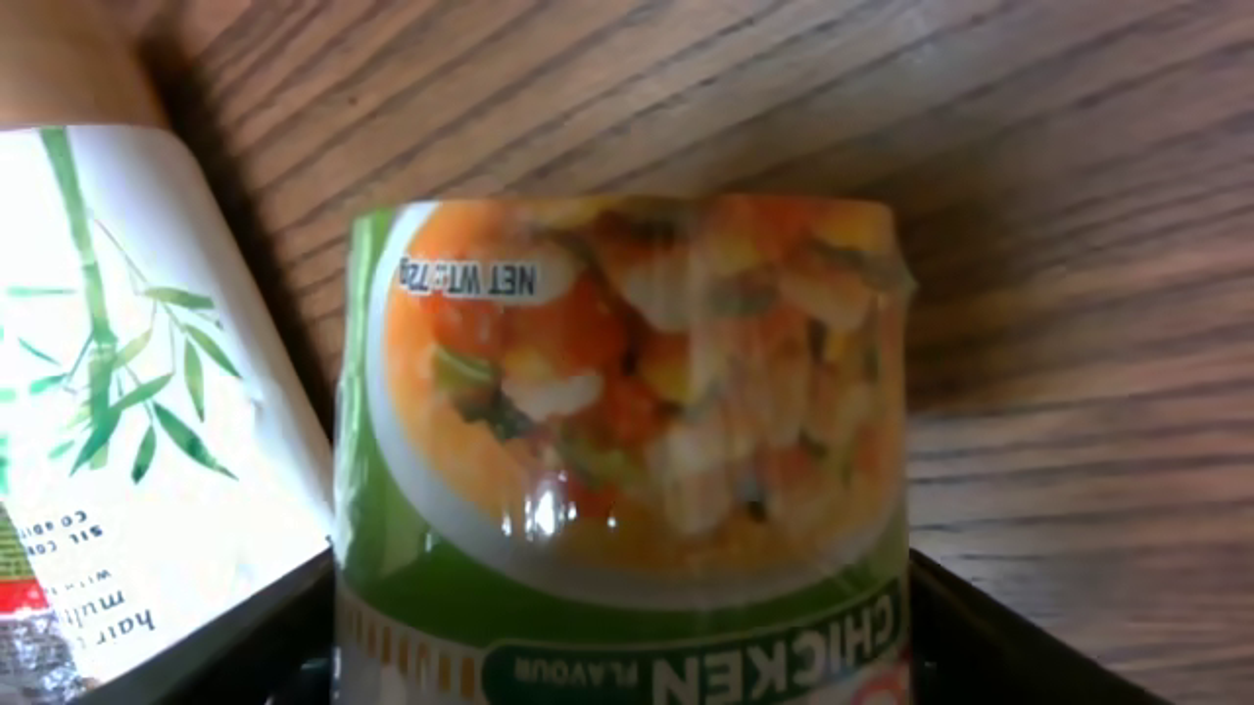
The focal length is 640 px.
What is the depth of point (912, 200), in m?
0.110
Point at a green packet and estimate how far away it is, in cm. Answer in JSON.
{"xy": [620, 486], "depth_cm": 6.0}
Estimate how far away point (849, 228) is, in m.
0.066
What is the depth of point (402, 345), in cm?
6.5
